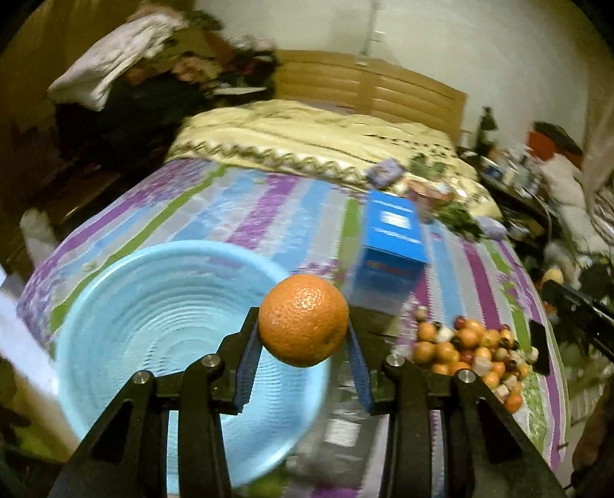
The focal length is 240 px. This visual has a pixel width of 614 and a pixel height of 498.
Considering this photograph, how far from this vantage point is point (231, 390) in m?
0.062

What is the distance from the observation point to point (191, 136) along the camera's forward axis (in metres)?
0.894

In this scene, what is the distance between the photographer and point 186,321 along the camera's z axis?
359mm

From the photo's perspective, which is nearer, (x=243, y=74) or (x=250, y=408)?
(x=250, y=408)

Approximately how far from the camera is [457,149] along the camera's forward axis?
1.455m

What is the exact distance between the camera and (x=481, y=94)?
3.983 ft

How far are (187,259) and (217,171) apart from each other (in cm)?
52.3

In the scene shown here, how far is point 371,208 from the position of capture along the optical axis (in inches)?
13.58

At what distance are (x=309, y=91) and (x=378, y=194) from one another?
1.560 m

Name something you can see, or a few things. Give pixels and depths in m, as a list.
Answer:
- light blue ribbed basket [148,338]: 0.320 m
- striped bedspread [248,211]: 0.636 m
- blue box [393,243]: 0.283 m
- cream quilt [315,140]: 0.963 m

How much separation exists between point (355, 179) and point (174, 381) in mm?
817

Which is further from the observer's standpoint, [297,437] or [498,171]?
[498,171]

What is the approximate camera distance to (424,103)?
1.383 metres

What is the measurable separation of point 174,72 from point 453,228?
1493 mm

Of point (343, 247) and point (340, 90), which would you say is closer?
point (343, 247)

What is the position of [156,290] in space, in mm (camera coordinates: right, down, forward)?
(-252, 68, 348)

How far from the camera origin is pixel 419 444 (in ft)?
0.135

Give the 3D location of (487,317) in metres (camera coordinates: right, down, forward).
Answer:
(0.426, 0.158, 0.442)
